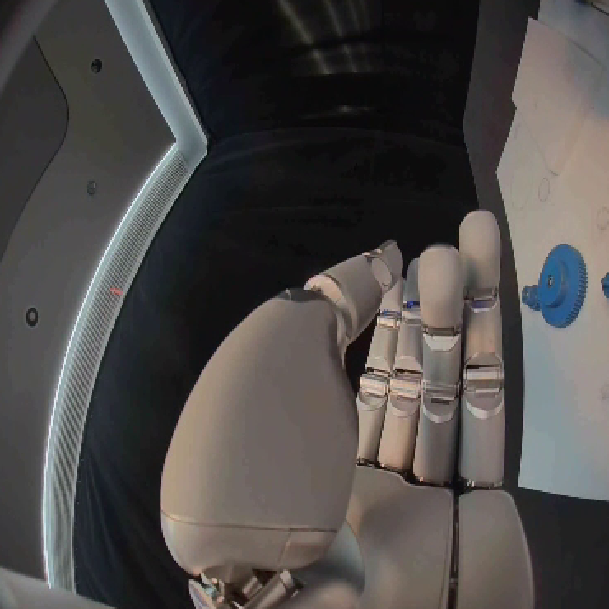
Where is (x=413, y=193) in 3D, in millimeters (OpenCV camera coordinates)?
(417, -362, 785)

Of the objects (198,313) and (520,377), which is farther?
(198,313)

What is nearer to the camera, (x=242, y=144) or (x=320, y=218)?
(x=320, y=218)

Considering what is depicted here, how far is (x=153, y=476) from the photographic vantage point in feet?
2.118

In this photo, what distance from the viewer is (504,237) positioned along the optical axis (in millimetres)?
259

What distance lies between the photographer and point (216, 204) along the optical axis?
1062 mm

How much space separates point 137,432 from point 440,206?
1.416m

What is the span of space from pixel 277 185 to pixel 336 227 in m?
0.361

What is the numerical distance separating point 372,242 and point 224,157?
0.997 metres

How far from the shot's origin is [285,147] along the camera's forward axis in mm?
1075

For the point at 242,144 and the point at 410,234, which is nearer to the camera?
the point at 410,234

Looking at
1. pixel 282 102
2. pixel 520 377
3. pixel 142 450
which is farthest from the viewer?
pixel 282 102

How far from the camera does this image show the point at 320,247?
802 mm

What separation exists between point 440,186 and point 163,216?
1435 mm

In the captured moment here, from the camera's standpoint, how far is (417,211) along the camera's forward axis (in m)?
0.752

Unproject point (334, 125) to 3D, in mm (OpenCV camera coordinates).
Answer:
(137, -752, 1050)

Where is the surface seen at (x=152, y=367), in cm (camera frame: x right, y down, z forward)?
(-65.0, 19.4, 82.7)

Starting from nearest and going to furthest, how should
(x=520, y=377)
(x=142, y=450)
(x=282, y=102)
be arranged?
(x=520, y=377) → (x=142, y=450) → (x=282, y=102)

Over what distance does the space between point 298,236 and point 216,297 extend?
36.6 cm

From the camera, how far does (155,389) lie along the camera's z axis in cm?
79.0

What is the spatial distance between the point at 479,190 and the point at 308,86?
3.108 feet

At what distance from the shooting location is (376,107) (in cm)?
91.6

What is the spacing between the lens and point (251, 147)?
1.162m
